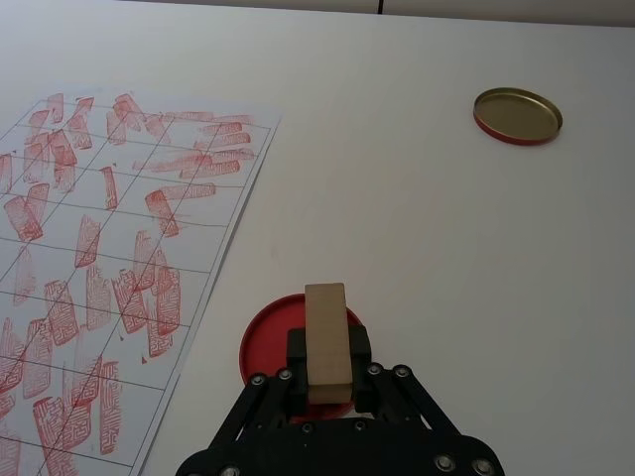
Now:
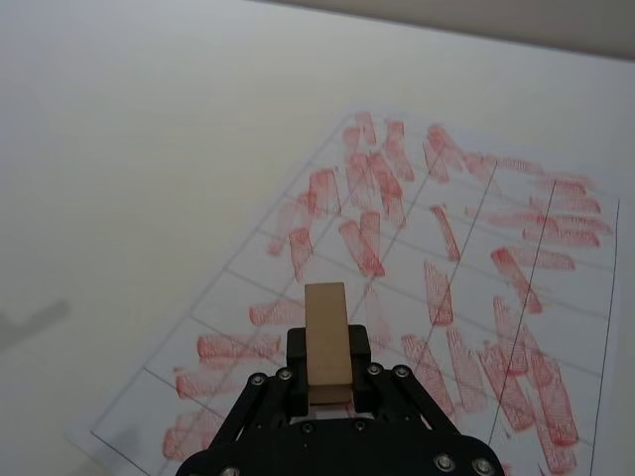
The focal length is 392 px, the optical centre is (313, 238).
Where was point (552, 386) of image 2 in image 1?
[170, 290]
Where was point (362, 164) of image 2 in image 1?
[42, 142]
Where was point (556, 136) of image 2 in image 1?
[232, 85]
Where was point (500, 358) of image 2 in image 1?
[131, 280]
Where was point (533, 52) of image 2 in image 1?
[234, 14]
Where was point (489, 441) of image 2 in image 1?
[104, 347]
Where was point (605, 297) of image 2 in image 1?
[235, 210]
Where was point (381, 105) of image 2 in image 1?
[76, 86]
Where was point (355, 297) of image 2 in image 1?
[9, 260]
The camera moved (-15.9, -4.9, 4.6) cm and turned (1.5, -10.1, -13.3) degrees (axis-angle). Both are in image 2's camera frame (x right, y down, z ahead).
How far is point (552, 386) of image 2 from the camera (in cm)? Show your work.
Match in image 1: (170, 290)
Lens distortion: small
Corrected for the turn = (170, 290) rotated by (-1.5, 10.1, 13.3) degrees = (235, 273)
Disparity in x = 235 - 552 = -317 px
Pixels from centre = 235 - 313 = -78 px
Depth = (focal length * move right - pixels from centre * move ahead) / disparity = (392 * (-15.9) - (-78) * 4.6) / (-317) = (-6232.8 - (-358.8)) / (-317) = -5874 / (-317) = 18.5 cm
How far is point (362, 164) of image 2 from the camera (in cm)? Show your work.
Match in image 1: (42, 142)
Lens distortion: small
Corrected for the turn = (42, 142) rotated by (-1.5, 10.1, 13.3) degrees = (159, 115)
Disparity in x = 159 - 362 = -203 px
Pixels from centre = 159 - 313 = -154 px
Depth = (focal length * move right - pixels from centre * move ahead) / disparity = (392 * (-15.9) - (-154) * 4.6) / (-203) = (-6232.8 - (-708.4)) / (-203) = -5524.4 / (-203) = 27.2 cm
